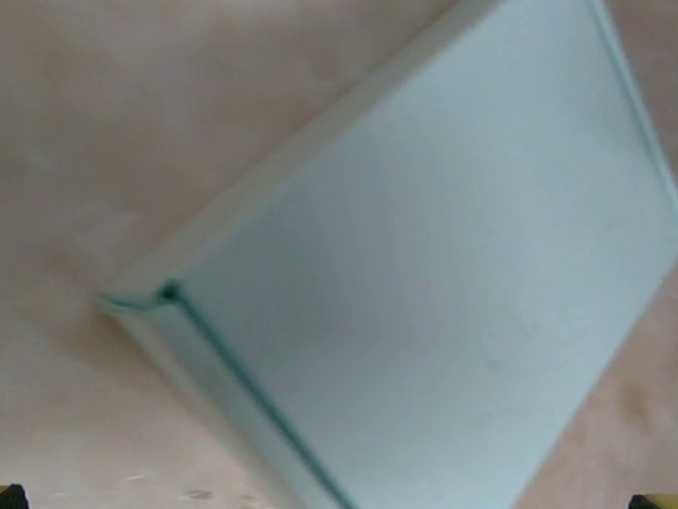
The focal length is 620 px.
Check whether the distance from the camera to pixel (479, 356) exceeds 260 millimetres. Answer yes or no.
No

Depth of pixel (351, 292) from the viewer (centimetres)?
The camera is 13 centimetres from pixel (351, 292).

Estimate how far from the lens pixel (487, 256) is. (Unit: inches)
The depth is 6 inches.

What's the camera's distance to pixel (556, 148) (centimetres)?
Pixel (556, 148) sits about 17 centimetres away.

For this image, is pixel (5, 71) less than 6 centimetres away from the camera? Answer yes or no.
No

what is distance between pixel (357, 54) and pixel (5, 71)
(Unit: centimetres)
9 centimetres or so.

